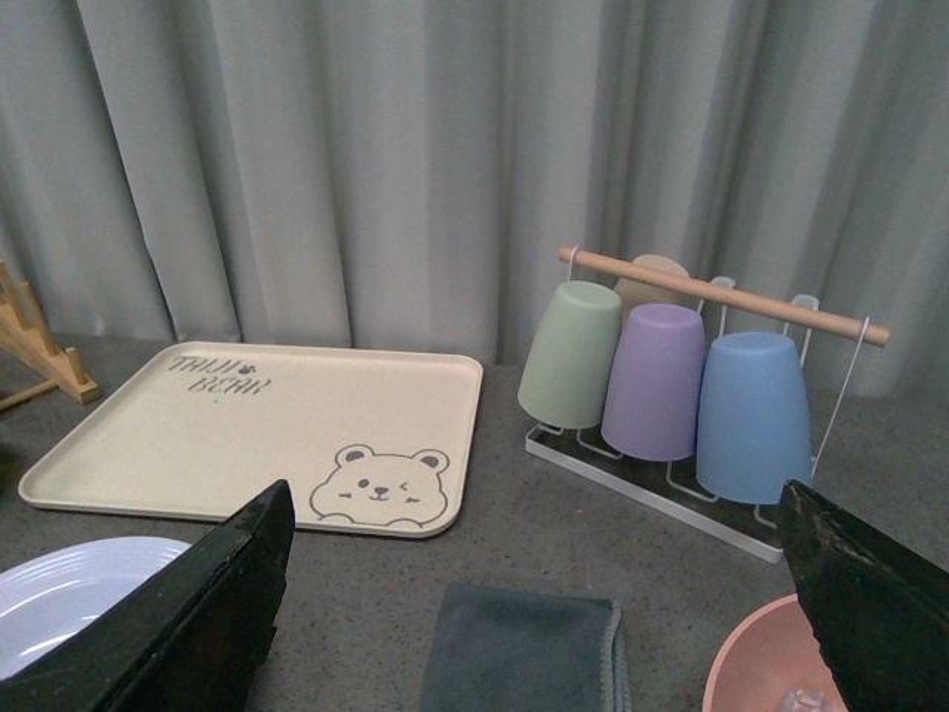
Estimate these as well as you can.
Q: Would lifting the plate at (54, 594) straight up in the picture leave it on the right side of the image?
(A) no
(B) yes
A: A
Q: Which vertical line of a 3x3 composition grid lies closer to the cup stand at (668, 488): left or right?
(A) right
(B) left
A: A
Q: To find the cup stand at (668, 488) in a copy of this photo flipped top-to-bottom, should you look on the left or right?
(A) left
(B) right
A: B
